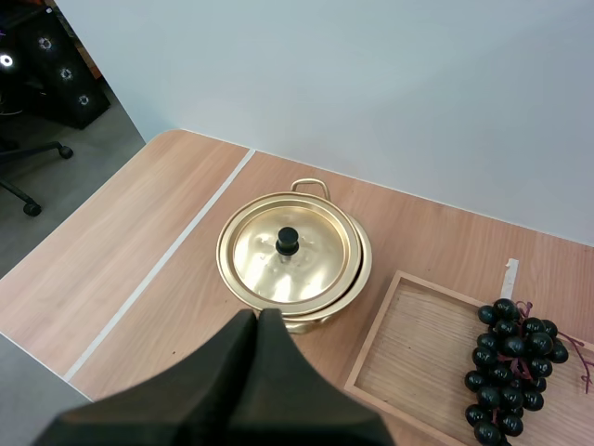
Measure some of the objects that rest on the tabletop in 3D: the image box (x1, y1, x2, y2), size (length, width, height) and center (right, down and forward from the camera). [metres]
gold metal pot: [283, 216, 372, 334]; [0.117, 0.046, 0.072]; [0.044, 0.098, 0.417] m

